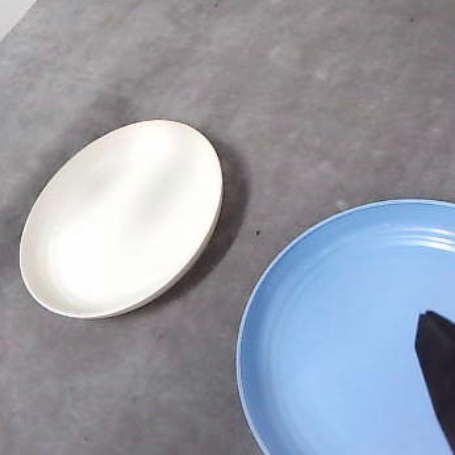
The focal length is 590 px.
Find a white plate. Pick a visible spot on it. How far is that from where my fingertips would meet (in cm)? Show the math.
Where the fingertips would meet: pixel (203, 332), depth: about 12.3 cm
White plate: pixel (124, 216), depth: about 52.8 cm
Forward = object depth - fingertip depth = 52.8 - 12.3 = 40.5 cm
Right of the fingertips: about -6.7 cm
Down from the fingertips: about -0.6 cm
Total distance = sqrt(forward^2 + right^2 + down^2) = sqrt(40.5^2 + (-6.7)^2 + (-0.6)^2) = 41.1 cm
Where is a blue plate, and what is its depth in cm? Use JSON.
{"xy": [359, 337], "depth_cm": 37.6}
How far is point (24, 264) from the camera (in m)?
0.51
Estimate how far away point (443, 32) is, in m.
0.49
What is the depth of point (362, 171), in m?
0.45
